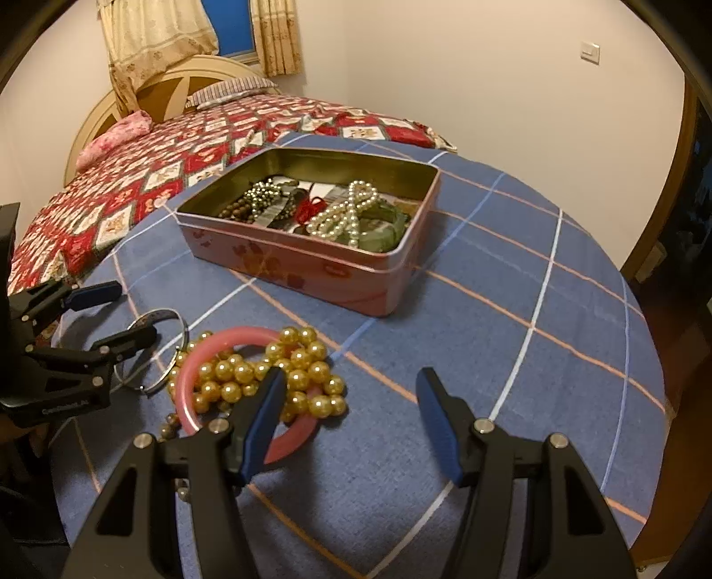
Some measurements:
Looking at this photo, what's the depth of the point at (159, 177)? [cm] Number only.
37.3
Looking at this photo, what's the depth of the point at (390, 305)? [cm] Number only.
16.3
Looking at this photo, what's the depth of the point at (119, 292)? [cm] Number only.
18.2
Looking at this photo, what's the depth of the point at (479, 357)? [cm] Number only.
14.5
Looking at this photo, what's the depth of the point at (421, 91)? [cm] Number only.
122.3
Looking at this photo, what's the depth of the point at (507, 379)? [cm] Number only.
13.4
